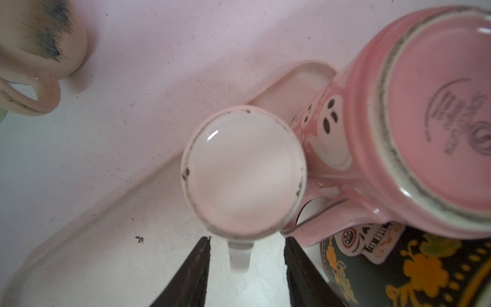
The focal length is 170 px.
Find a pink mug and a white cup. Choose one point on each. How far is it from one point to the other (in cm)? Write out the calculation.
Pink mug: pixel (392, 131), depth ≈ 6.1 cm
White cup: pixel (244, 165), depth ≈ 7.4 cm
Gap in the image plane ≈ 5.4 cm
Depth gap = 7.4 − 6.1 = 1.3 cm
Total distance = √(gap in the image plane² + depth gap²) = √(5.4² + 1.3²) = 5.6 cm
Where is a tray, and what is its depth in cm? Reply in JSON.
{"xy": [111, 260], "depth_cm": 16.5}
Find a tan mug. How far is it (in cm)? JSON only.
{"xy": [43, 33], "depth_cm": 13.5}
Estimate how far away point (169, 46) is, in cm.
18.8
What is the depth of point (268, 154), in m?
0.075
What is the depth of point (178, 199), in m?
0.171
